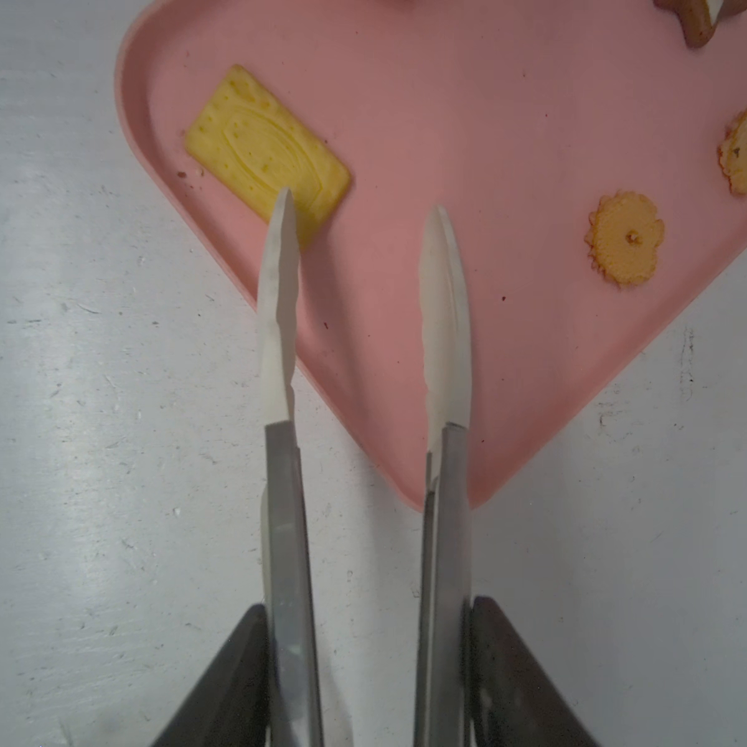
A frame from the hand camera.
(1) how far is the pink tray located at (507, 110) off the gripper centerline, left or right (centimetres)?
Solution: Right: 7.0 cm.
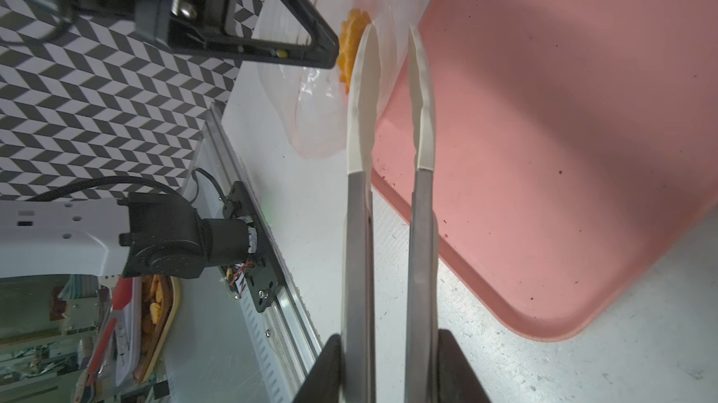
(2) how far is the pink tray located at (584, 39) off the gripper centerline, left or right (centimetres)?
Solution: Right: 12.8 cm.
